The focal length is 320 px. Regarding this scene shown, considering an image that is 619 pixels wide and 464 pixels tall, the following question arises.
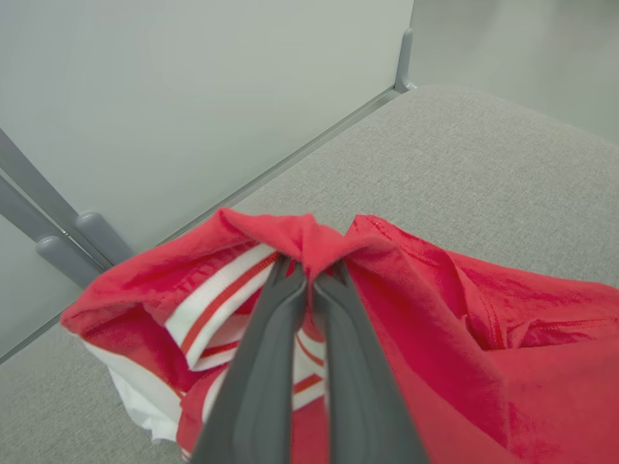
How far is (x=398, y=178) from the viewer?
367 millimetres

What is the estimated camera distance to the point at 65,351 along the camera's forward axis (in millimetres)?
258

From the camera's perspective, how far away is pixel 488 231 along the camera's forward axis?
1.033 ft

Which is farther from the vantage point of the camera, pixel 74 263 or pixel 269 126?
pixel 269 126

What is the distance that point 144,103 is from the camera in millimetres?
494

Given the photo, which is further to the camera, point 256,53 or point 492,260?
point 256,53

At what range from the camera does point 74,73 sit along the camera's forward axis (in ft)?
1.320

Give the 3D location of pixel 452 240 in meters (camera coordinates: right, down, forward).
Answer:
(0.139, 0.008, 0.308)

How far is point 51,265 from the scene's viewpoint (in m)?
0.538

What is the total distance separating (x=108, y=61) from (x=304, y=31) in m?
0.396

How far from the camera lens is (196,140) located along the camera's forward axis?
60.5 cm

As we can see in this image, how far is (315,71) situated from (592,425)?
75.1 cm

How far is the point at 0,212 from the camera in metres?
0.432

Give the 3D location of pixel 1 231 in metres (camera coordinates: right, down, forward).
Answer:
(-0.466, 0.000, 0.447)

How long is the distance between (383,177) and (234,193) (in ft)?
1.558

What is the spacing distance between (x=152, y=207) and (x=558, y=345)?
645 millimetres

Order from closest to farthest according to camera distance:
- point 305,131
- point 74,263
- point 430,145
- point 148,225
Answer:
point 430,145 → point 74,263 → point 148,225 → point 305,131

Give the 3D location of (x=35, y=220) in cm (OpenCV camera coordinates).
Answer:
(-43.4, -1.9, 47.5)

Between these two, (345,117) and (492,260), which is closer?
(492,260)

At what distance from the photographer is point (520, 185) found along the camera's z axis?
0.357 metres

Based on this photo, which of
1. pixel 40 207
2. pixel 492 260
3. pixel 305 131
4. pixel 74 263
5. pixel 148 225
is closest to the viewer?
pixel 492 260

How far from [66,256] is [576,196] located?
752mm

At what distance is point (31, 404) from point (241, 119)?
57.2 cm
